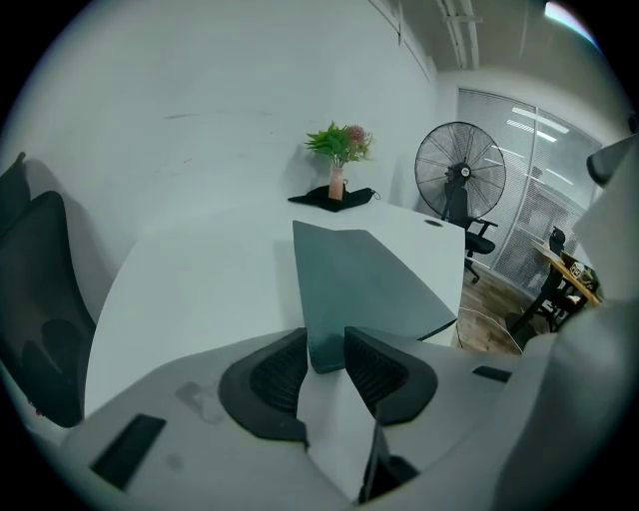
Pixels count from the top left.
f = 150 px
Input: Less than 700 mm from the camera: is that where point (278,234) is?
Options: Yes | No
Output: Yes
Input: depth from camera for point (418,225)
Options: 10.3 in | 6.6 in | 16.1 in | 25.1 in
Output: 16.1 in
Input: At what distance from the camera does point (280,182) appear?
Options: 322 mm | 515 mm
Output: 515 mm
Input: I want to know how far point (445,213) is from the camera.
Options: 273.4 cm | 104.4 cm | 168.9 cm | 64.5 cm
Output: 104.4 cm
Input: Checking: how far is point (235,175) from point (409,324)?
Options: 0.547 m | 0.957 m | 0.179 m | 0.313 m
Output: 0.547 m
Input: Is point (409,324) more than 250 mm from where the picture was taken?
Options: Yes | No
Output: No
